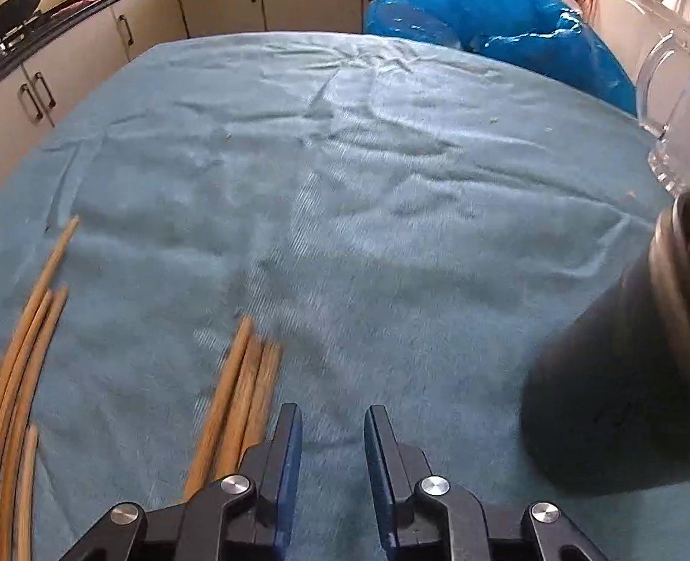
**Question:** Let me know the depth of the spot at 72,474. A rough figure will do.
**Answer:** 109 millimeters

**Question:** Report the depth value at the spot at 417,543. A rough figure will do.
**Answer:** 61 millimeters

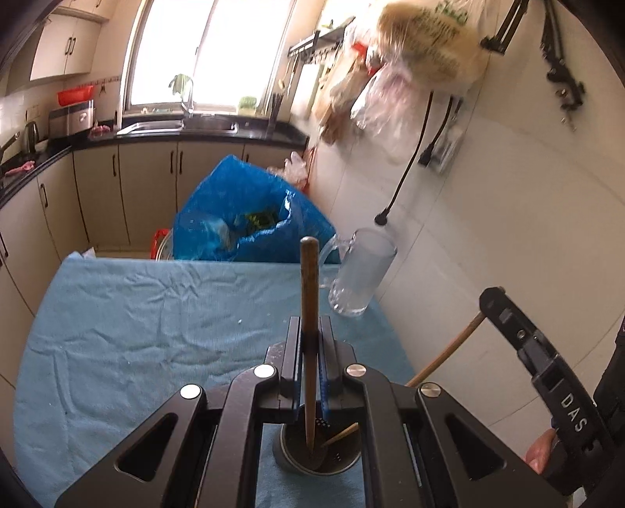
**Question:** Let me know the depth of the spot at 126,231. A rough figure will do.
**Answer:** 1200 millimeters

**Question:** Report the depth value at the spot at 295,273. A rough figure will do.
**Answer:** 498 millimeters

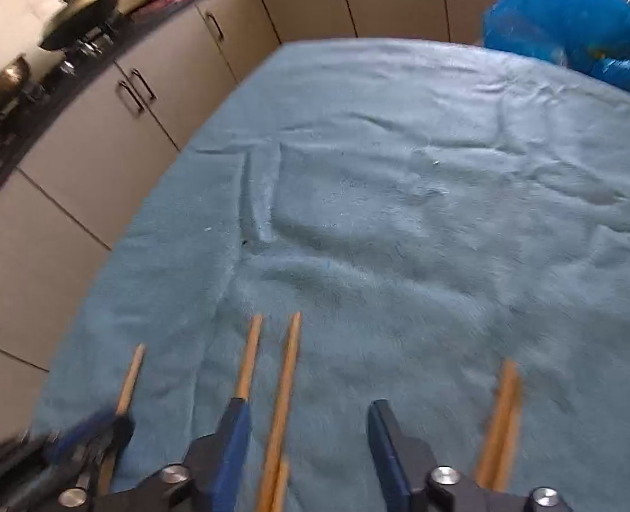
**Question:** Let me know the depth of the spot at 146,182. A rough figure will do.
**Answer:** 959 millimeters

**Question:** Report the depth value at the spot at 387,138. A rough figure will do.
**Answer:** 256 millimeters

